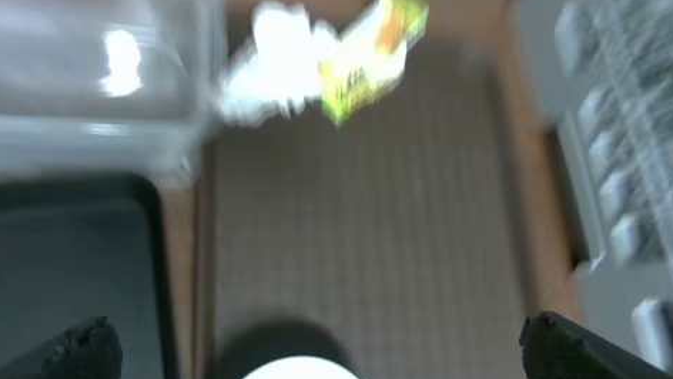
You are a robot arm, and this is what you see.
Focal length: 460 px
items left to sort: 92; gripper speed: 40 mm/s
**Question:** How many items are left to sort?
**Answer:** There are 92 items left to sort.

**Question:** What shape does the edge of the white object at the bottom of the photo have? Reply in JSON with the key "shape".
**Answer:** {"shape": "round"}

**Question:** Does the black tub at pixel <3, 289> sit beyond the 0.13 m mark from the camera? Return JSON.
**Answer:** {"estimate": true}

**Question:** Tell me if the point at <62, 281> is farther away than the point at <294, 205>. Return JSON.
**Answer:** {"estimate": false}

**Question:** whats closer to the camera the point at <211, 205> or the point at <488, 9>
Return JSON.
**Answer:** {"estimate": "point at <211, 205>"}

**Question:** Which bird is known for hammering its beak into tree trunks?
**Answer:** The woodpecker

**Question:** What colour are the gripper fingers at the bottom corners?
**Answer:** Black

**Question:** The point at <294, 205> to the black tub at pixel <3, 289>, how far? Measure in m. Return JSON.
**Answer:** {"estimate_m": 0.207}

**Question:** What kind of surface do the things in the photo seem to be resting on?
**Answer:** They seem to be on a brown surface that looks like a wooden tabletop.

